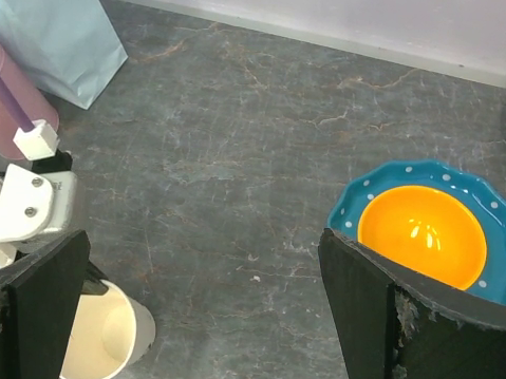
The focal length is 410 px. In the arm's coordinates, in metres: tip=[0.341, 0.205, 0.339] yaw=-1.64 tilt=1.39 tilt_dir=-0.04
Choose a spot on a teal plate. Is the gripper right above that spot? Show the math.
Teal plate: at (504, 282)
Going straight down, the gripper lands at: (262, 355)
Offset right in the image ≈ 0.246 m
Offset up in the image ≈ 0.058 m
Image right, in the arm's axes = (cos(yaw), sin(yaw)) = (cos(-1.64), sin(-1.64)) = (-0.069, -0.998)
Image up, in the arm's axes = (-sin(yaw), cos(yaw)) = (0.998, -0.069)
Move = offset right * image right + offset up * image up = 0.246 * (-0.069, -0.998) + 0.058 * (0.998, -0.069) = (0.041, -0.250) m
Target = tip + move = (0.341, 0.205) + (0.041, -0.250) = (0.382, -0.045) m
Length of the move = sqrt(0.041^2 + (-0.250)^2) = 0.253 m
Lined up (within 0.02 m)? 0.253 >= 0.02, so no
